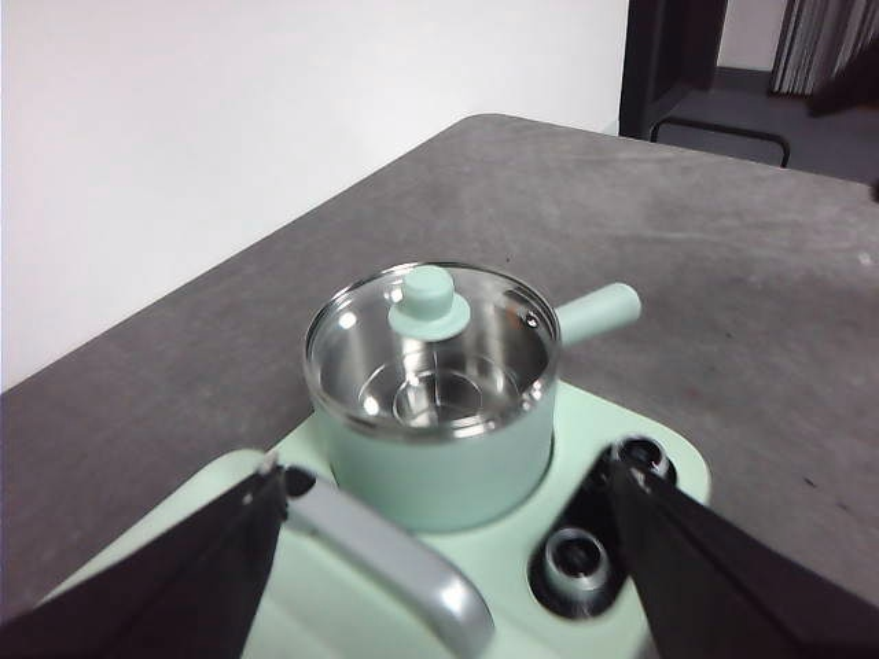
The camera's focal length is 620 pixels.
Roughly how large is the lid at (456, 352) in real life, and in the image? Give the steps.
Real size ≈ 15.2 cm
Opposite edges: (305, 352), (556, 352)
Apparent size = 556 - 305 = 251 px
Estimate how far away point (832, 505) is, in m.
0.438
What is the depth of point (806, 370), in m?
0.542
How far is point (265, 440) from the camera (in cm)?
51.5
